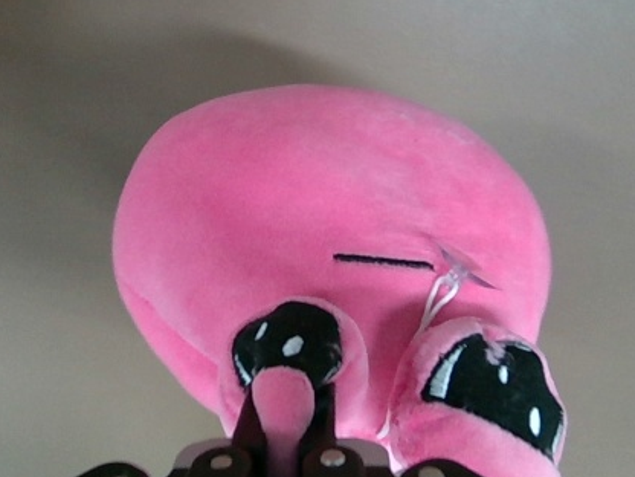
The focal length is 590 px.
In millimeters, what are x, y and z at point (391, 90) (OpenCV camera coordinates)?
(54, -108, 425)

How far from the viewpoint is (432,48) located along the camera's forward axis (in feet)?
1.35

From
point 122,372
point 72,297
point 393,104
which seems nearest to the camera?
point 393,104

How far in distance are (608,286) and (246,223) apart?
38.4 cm

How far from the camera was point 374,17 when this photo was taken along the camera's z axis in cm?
40.2

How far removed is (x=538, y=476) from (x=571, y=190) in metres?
0.34

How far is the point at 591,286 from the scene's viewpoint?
0.49 m

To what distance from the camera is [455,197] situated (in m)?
0.23

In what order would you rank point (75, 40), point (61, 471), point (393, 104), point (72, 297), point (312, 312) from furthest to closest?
point (61, 471) > point (72, 297) > point (75, 40) > point (393, 104) > point (312, 312)

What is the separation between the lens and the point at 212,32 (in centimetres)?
41.1

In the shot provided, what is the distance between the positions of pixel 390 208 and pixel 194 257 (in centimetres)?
7.7

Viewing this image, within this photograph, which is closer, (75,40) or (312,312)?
(312,312)

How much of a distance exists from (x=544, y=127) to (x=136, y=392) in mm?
422

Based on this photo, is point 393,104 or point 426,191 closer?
point 426,191

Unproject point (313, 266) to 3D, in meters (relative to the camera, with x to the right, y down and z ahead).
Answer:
(-0.001, 0.010, 0.218)

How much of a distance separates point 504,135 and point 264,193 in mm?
272

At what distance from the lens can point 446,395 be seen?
0.612 ft

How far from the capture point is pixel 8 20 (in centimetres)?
41.1

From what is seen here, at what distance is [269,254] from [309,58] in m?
0.24

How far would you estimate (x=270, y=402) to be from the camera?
141 millimetres

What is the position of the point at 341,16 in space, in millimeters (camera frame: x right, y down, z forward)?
(17, -155, 403)

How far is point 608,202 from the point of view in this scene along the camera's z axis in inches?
18.09

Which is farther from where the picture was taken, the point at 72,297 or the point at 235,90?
the point at 72,297
